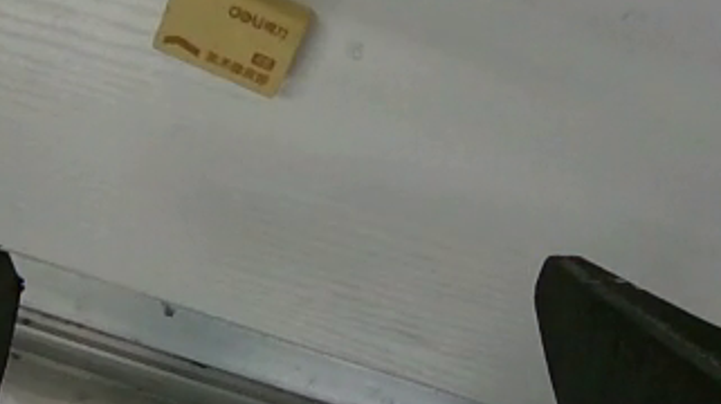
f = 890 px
Which would be the incorrect pick if the instruction was 'take the one on the right in this view', the metal rail at (122, 317) or the tan eraser at (234, 30)?
the metal rail
For an arm entering from the right edge of the camera's view, which of the metal rail at (122, 317) or the tan eraser at (234, 30) is first in line?
the tan eraser
